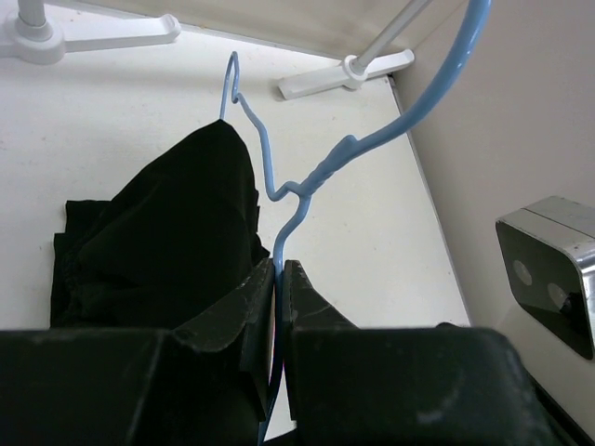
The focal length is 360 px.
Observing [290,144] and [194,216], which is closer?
[194,216]

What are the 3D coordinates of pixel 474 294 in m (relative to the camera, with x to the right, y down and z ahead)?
(0.336, 0.127, 0.695)

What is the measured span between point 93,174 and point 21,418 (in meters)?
0.466

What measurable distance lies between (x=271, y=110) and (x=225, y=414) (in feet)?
1.898

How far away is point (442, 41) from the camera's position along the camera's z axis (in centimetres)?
72.3

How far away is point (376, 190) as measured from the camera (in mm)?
658

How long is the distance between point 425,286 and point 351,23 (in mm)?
493

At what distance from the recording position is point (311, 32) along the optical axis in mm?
658

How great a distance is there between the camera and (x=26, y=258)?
1.223 ft

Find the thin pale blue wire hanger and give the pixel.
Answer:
(325,167)

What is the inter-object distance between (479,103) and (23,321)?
753 mm

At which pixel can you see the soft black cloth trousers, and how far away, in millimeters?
(177,232), 291 millimeters

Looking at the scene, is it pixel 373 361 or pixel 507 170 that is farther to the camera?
pixel 507 170

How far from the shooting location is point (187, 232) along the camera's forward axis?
292 millimetres

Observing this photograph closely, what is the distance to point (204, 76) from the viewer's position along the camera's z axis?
55.0cm

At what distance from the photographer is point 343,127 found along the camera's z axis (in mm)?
664

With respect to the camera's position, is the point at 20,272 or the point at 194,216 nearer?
the point at 194,216

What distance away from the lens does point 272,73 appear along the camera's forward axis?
620 millimetres

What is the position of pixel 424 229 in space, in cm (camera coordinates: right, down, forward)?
(23.6, 0.2, 68.9)
